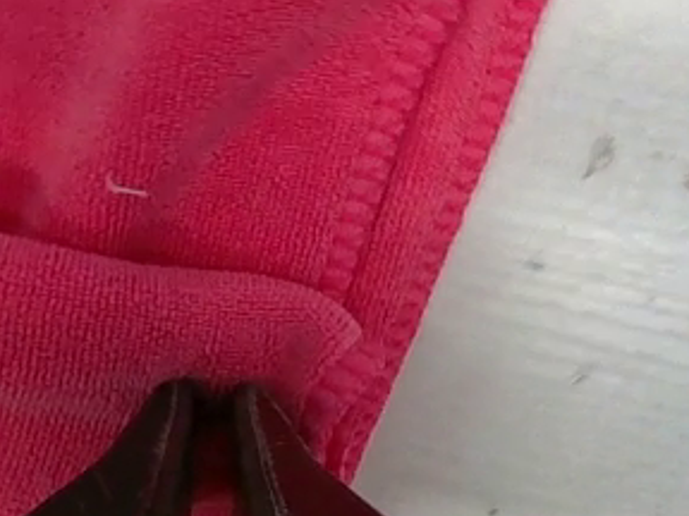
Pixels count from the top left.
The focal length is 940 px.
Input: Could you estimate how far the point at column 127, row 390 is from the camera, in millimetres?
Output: 145 mm
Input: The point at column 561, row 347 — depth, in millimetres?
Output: 167 mm
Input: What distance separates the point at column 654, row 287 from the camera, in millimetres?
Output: 164 mm
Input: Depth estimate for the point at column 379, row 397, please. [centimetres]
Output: 15.8 cm
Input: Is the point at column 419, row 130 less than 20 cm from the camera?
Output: Yes
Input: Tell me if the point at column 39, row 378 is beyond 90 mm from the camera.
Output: Yes
